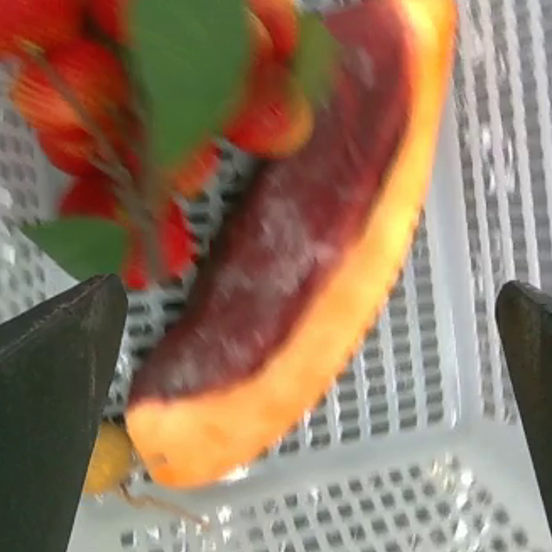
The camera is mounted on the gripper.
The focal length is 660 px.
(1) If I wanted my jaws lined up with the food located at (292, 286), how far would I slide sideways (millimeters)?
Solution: left 11
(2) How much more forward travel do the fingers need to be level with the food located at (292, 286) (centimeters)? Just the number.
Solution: 8.4
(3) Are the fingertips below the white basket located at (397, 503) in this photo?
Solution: no
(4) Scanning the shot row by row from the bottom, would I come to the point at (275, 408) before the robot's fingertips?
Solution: yes
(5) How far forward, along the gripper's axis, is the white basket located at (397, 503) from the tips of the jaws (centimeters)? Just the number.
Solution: 1.3
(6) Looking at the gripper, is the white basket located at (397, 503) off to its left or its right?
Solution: right
